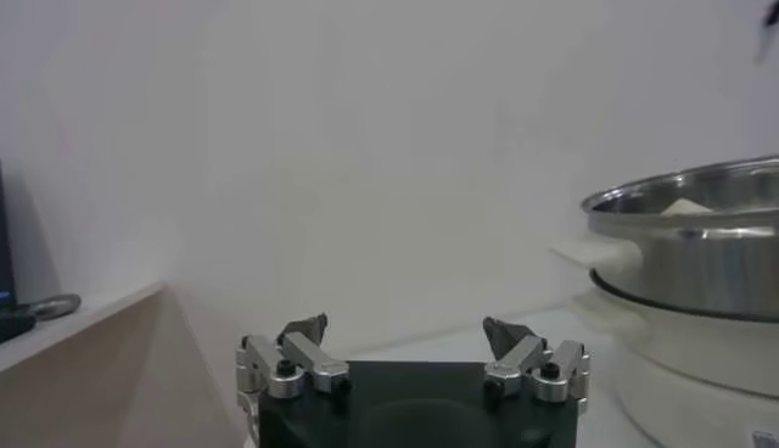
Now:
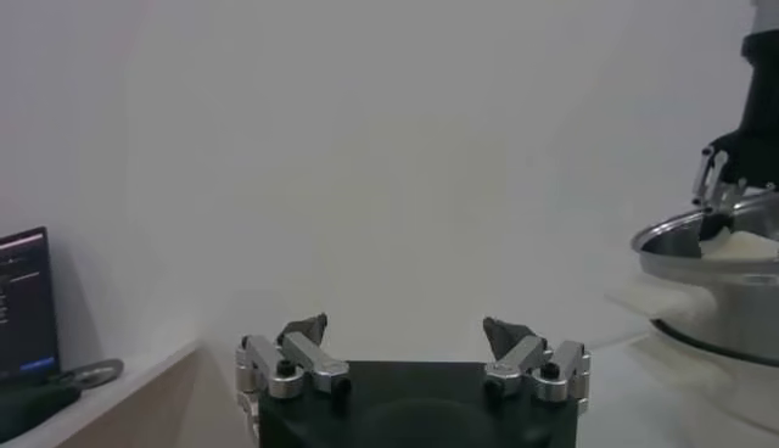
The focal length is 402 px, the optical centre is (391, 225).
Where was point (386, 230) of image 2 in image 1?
[354, 184]
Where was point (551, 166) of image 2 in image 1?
[521, 130]
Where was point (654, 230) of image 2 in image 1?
[605, 195]
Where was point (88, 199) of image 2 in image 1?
[45, 131]
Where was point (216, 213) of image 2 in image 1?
[181, 156]
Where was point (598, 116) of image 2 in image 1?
[570, 84]
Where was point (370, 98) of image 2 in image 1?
[345, 47]
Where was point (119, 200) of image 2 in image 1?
[80, 135]
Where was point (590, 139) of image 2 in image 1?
[561, 106]
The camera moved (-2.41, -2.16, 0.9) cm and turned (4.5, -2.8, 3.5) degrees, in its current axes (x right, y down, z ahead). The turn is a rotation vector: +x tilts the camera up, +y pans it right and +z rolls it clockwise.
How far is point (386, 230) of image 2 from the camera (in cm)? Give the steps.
In image 1: (354, 184)
Lens distortion: small
Corrected for the turn = (354, 184) rotated by (-4.5, 2.8, -3.5) degrees = (372, 217)
Parallax in x = 372 - 386 = -14 px
Pixels from centre = 372 - 391 = -19 px
Depth = (focal length * move right - pixels from centre * move ahead) / parallax = (402 * (-2.41) - (-19) * 0.9) / (-14) = (-968.82 - (-17.1)) / (-14) = -951.72 / (-14) = 68.0 cm
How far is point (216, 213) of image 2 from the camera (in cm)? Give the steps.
In image 1: (181, 156)
Lens distortion: small
Corrected for the turn = (181, 156) rotated by (-4.5, 2.8, -3.5) degrees = (204, 201)
Parallax in x = 204 - 216 = -12 px
Pixels from centre = 204 - 391 = -187 px
Depth = (focal length * move right - pixels from centre * move ahead) / parallax = (402 * (-2.41) - (-187) * 0.9) / (-12) = (-968.82 - (-168.3)) / (-12) = -800.52 / (-12) = 66.7 cm
